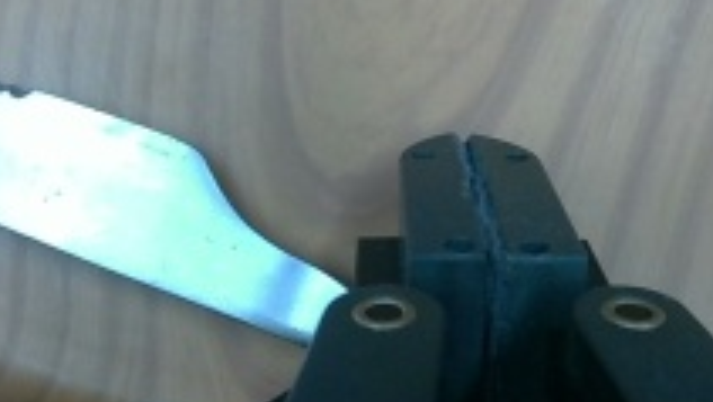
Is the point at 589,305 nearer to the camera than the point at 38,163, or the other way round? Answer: Between the point at 38,163 and the point at 589,305, the one that comes first in depth is the point at 589,305.
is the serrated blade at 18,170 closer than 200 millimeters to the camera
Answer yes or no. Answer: Yes
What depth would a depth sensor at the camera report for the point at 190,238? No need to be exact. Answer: The point at 190,238 sits 113 millimeters from the camera.
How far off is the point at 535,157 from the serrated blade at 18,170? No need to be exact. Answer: The serrated blade at 18,170 and the point at 535,157 sit about 78 millimeters from each other.
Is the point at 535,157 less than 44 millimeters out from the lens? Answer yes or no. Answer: No
